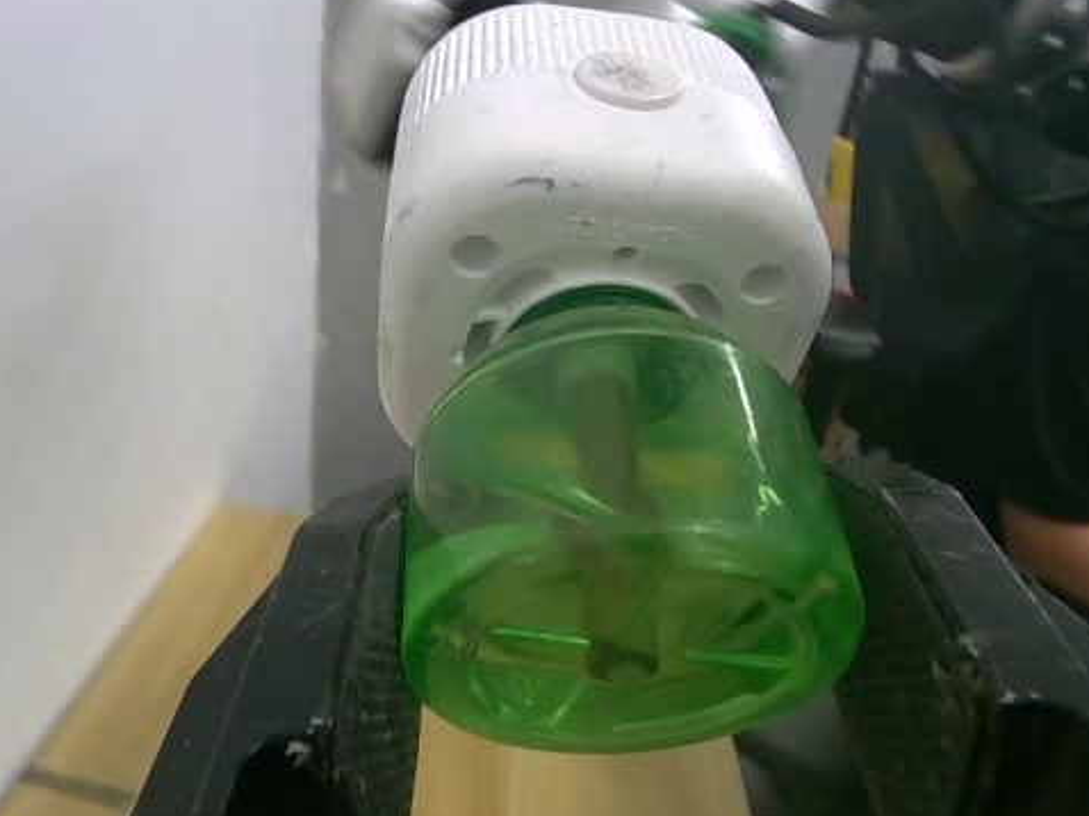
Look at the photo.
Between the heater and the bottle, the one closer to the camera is the bottle.
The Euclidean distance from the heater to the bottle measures four centimetres.
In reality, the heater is five centimetres wide.
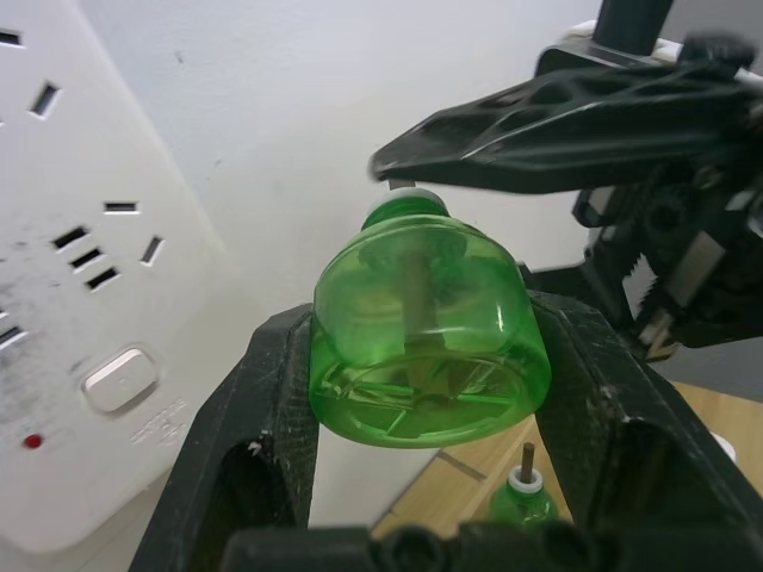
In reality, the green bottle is four centimetres wide.
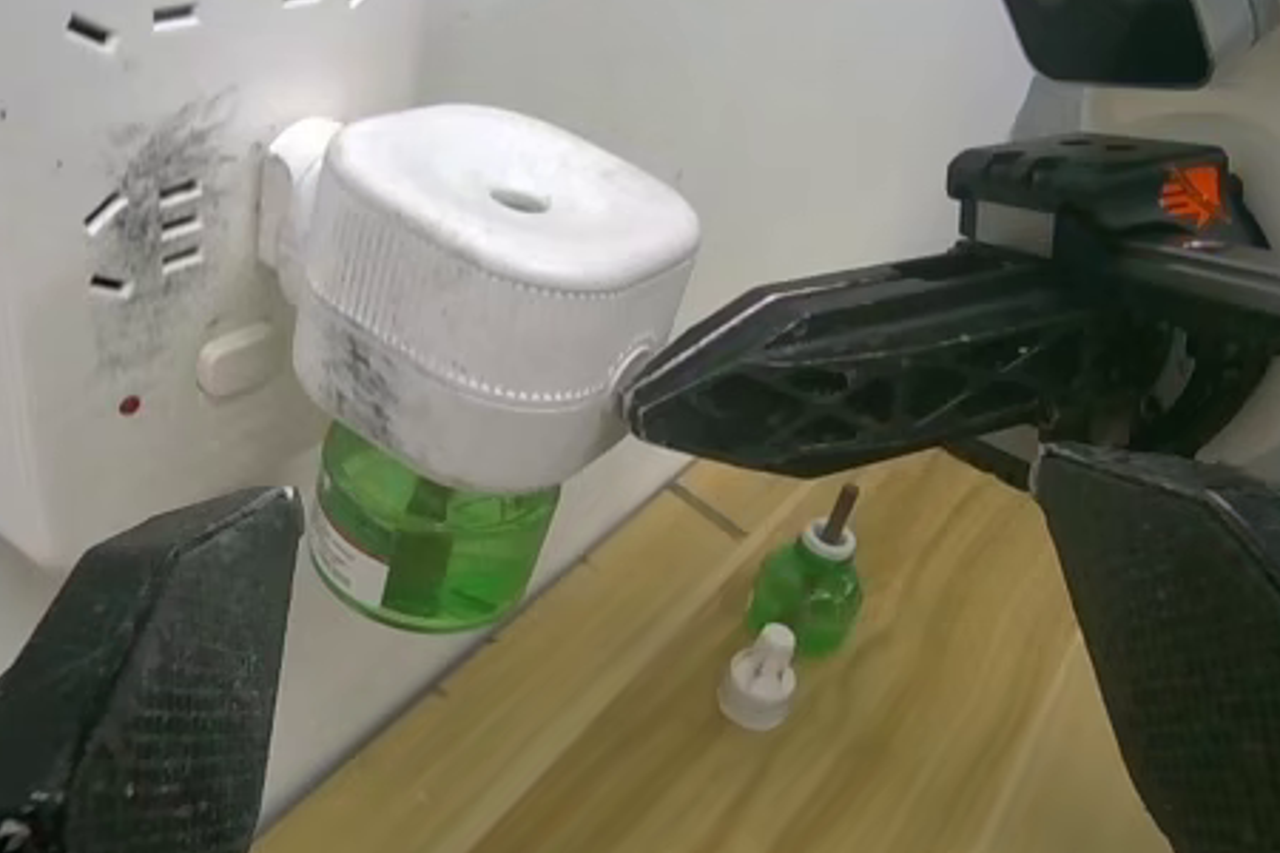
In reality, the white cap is three centimetres wide.
